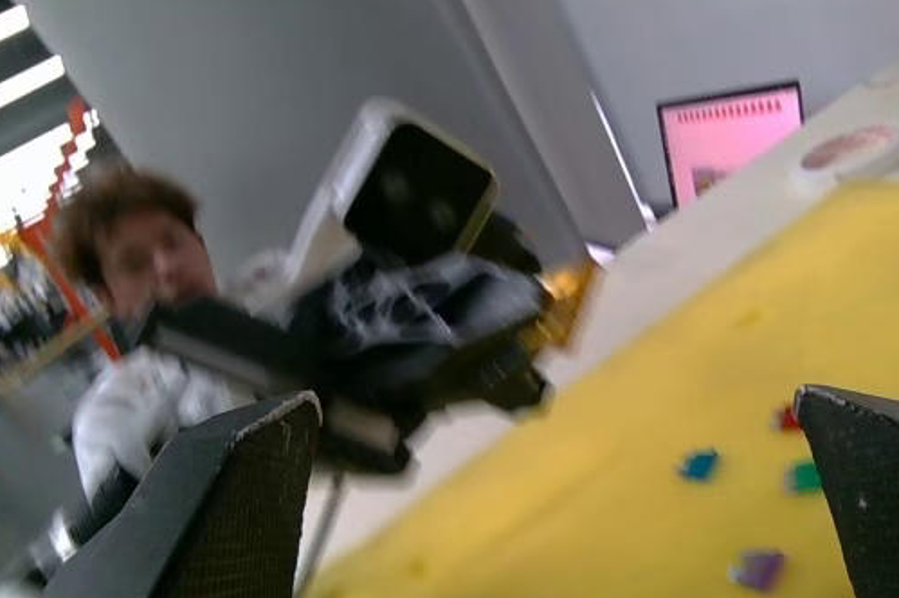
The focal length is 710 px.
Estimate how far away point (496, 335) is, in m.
0.163
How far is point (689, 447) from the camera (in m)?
0.384
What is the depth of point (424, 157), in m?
0.238
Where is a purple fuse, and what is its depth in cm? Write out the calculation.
Position in the image: (757, 570)
Opposite edges: (738, 559), (778, 575)
Apparent span = sqrt((778 - 738)^2 + (575 - 559)^2) = 43 px
Physical span: about 1.7 cm
Distance = focal length * physical span / apparent span = 710 * 1.7 / 43 = 28.1 cm
